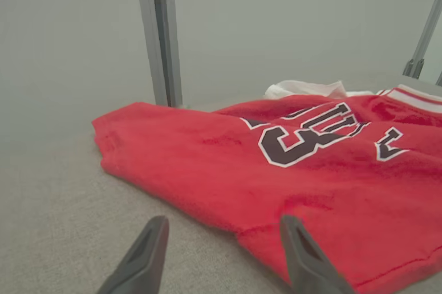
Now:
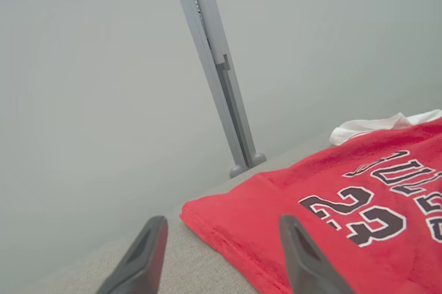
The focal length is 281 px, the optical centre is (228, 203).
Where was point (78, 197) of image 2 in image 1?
out of view
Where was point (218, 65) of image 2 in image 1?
out of view
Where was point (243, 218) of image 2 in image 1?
[148, 155]
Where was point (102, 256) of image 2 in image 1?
out of view
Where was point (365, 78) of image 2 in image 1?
[306, 56]
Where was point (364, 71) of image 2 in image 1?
[306, 48]
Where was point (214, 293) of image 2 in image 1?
[90, 240]
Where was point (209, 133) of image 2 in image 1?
[131, 64]
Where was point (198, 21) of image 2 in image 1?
out of view
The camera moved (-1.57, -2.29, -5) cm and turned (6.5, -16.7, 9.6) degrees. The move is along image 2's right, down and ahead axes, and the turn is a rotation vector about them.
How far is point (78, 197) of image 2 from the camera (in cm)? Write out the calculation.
Match in image 1: out of view, so can't triangulate
Depth by eye ≈ 61.0 cm
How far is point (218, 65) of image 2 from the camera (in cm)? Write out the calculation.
Match in image 1: out of view, so can't triangulate
Depth by eye ≈ 62.4 cm
